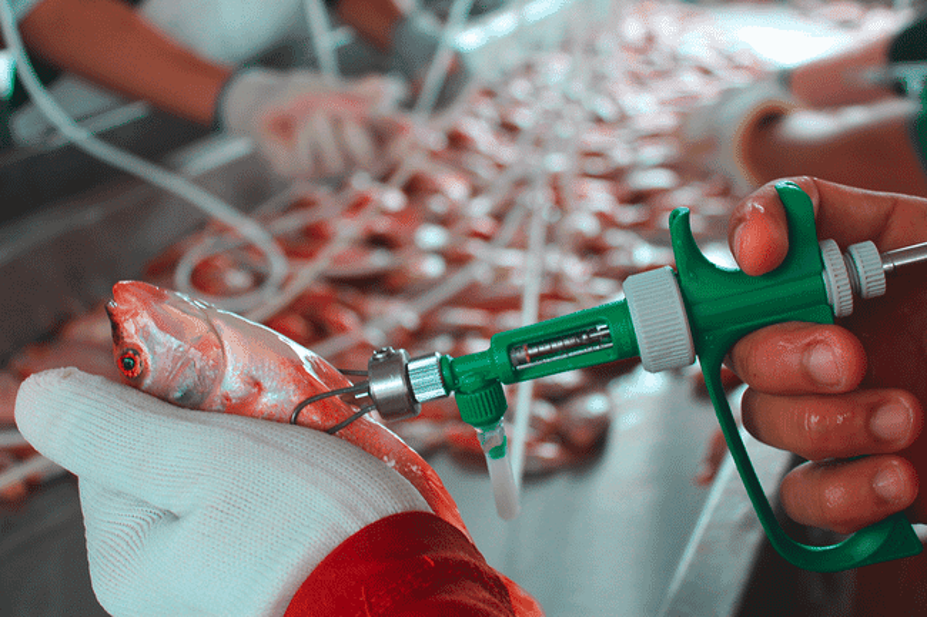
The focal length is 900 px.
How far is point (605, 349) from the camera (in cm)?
27.6
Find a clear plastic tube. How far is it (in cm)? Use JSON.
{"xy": [499, 470], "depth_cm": 30.0}
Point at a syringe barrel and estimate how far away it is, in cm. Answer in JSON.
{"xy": [549, 348], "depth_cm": 27.4}
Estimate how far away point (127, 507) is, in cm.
28.7
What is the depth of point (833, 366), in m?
0.282
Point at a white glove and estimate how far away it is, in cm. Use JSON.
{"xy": [315, 121], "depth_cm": 76.3}
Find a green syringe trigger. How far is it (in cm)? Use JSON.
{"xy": [748, 314], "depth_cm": 28.6}
